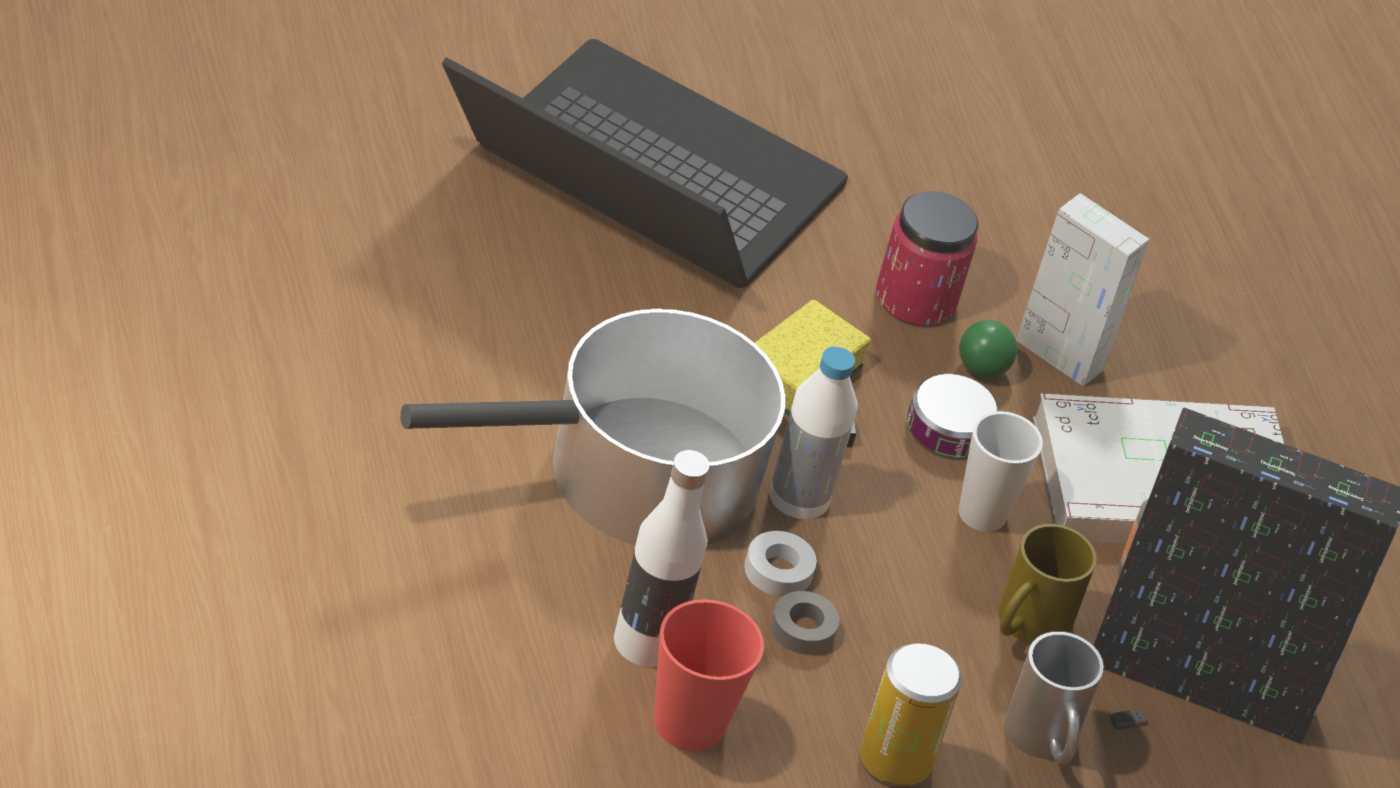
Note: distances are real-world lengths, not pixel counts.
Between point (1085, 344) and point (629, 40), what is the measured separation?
2.039ft

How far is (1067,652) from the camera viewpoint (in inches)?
131.80

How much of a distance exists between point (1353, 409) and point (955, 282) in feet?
1.384

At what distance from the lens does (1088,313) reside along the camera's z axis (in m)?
3.652

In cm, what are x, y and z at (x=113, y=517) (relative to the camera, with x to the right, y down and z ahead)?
(-52.2, 11.0, 336.3)

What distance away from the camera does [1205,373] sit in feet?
12.301

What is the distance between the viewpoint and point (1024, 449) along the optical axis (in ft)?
11.535

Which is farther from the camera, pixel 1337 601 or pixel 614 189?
pixel 614 189

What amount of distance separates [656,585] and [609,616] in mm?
121

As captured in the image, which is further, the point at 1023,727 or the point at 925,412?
the point at 925,412

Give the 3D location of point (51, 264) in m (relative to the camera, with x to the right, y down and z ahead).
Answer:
(-0.613, -0.122, 3.574)

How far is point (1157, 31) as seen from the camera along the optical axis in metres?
4.128

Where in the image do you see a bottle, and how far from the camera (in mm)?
(664, 562), 3254 mm

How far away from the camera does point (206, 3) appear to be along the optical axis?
152.83 inches

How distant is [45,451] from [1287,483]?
1105 millimetres

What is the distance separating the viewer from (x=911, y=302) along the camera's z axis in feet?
12.140

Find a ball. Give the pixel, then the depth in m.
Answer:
(988, 348), 3.649 m

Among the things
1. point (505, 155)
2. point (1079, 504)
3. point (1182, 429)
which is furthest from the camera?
point (505, 155)

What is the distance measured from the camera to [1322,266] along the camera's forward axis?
3897 millimetres
